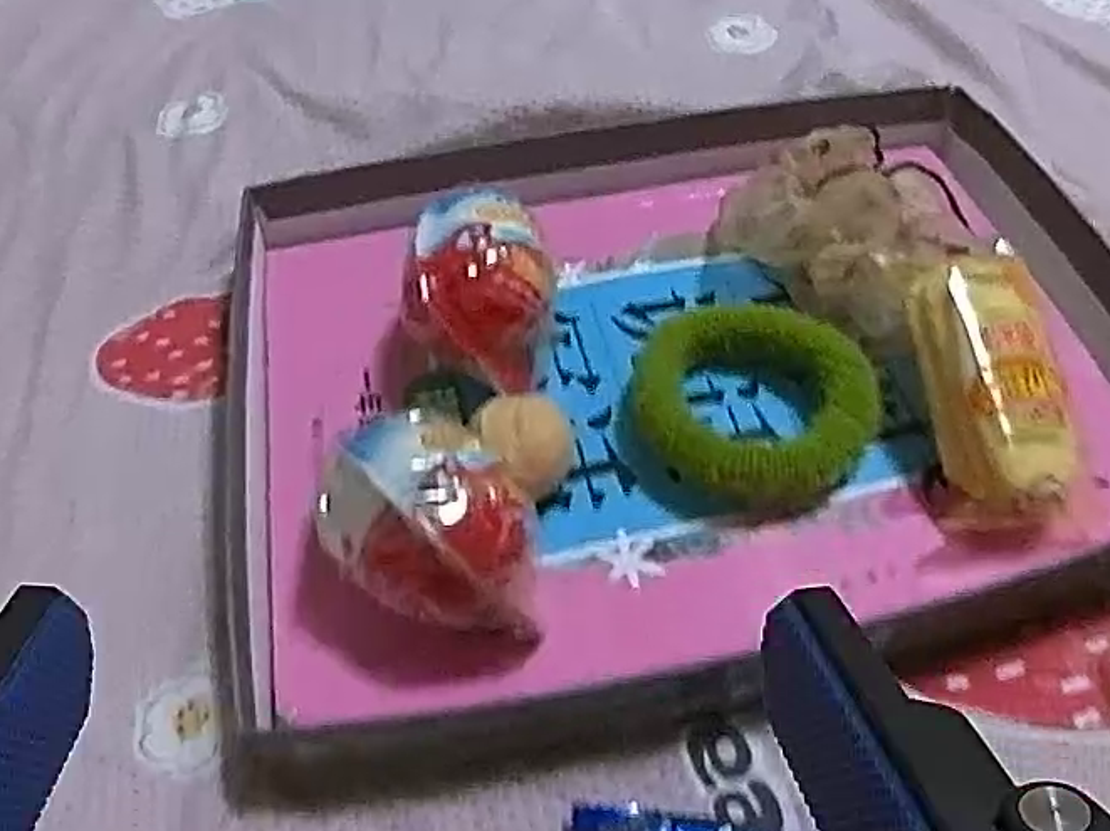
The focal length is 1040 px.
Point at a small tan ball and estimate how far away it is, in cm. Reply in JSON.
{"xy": [529, 439], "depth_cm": 29.4}
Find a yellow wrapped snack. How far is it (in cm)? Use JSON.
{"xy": [988, 375], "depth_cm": 27.0}
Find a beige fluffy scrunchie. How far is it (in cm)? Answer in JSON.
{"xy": [838, 215], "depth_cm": 32.4}
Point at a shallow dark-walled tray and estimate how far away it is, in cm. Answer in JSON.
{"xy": [1092, 247], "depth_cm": 32.3}
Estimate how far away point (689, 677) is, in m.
0.234
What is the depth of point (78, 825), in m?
0.238
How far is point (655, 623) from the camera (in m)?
0.272
